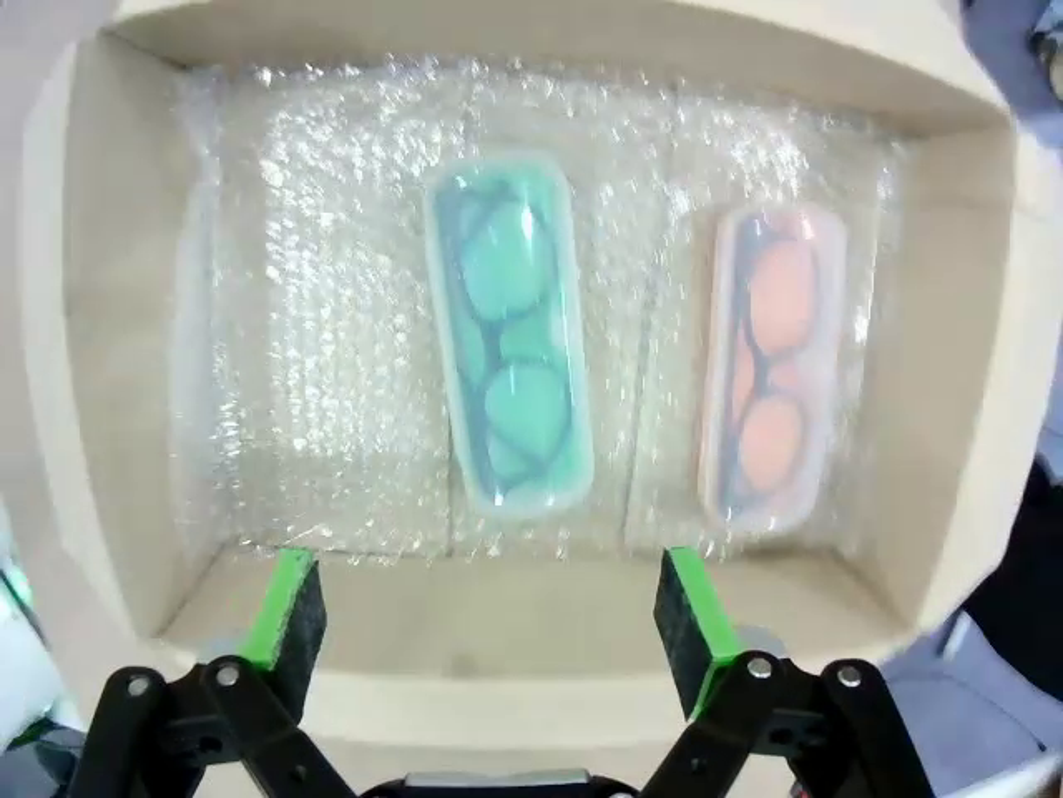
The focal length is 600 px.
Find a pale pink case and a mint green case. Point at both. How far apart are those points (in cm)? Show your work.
Pale pink case: at (773, 388), depth ≈ 26.7 cm
Mint green case: at (510, 353), depth ≈ 25.7 cm
Offset in the image plane ≈ 12.3 cm
Depth offset = 26.7 − 25.7 = 1.0 cm
Total distance = √(offset in the image plane² + depth offset²) = √(12.3² + 1.0²) = 12.3 cm
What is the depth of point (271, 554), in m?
0.295
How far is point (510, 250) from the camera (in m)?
0.247
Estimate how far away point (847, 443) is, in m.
0.293
